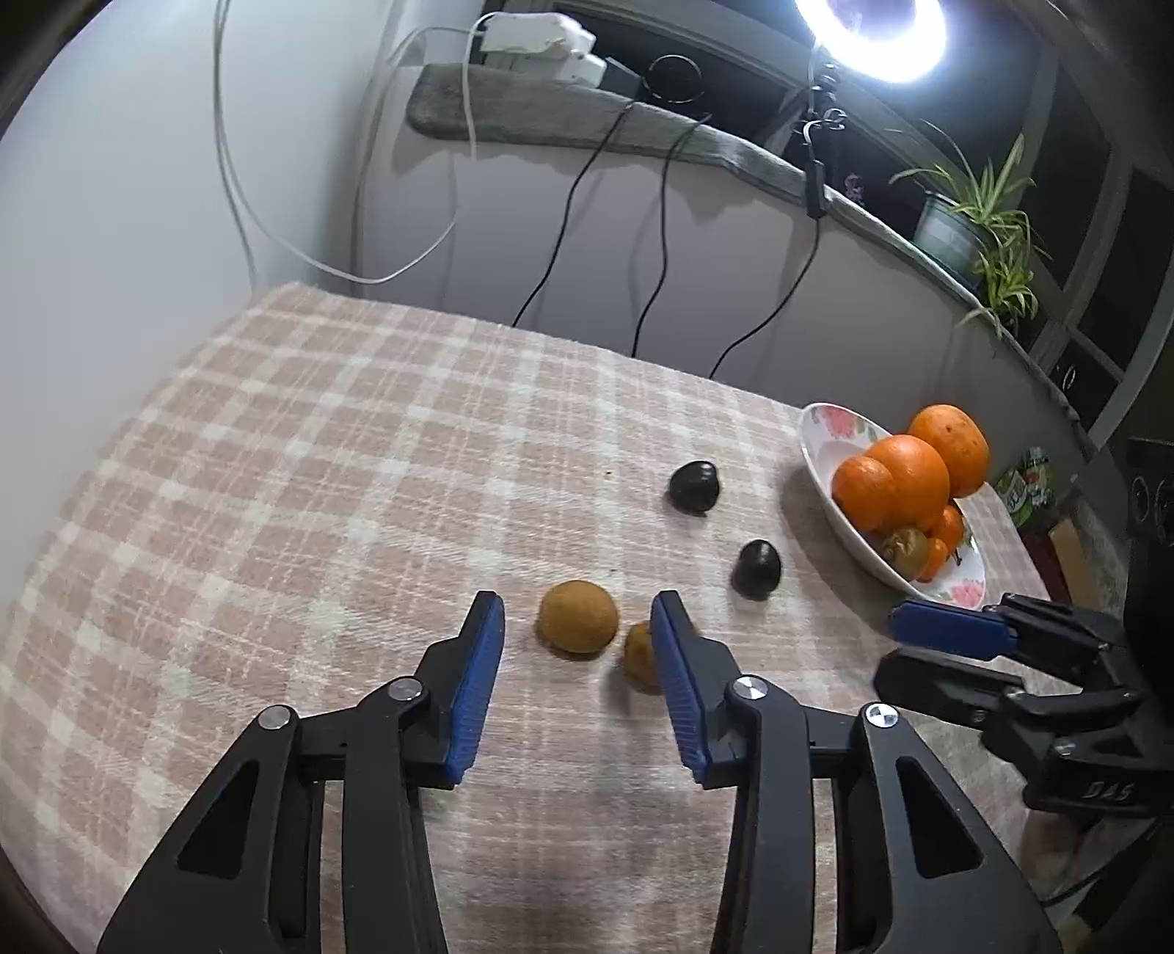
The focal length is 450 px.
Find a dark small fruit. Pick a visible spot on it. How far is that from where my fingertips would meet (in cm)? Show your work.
Where the fingertips would meet: at (577, 605), depth ≈ 13.1 cm
Dark small fruit: at (695, 488), depth ≈ 20.9 cm
Ahead = object depth - fingertip depth = 20.9 - 13.1 = 7.8 cm
Right of the fingertips ≈ 5.6 cm
Down from the fingertips ≈ -3.5 cm
Straight-line distance = √(ahead² + right² + down²) = √(7.8² + 5.6² + (-3.5)²) = 10.2 cm
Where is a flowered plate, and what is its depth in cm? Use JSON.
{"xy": [833, 432], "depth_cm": 28.2}
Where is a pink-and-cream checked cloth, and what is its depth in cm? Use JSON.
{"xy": [303, 511], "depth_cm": 15.4}
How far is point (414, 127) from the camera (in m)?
0.305
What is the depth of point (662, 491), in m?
0.223
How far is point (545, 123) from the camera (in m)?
0.319
